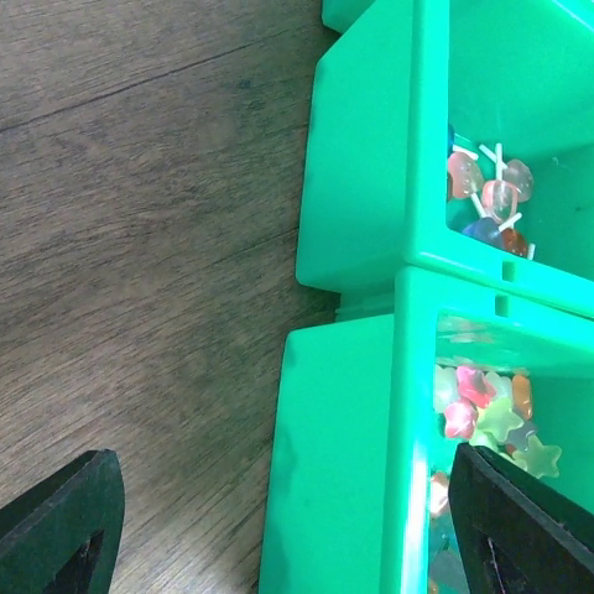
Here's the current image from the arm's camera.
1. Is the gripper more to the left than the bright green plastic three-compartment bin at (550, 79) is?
Yep.
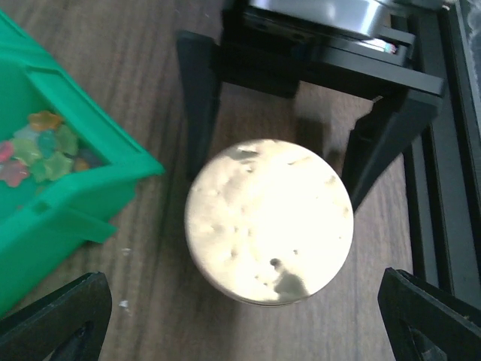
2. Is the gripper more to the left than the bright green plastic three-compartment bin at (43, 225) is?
Nope.
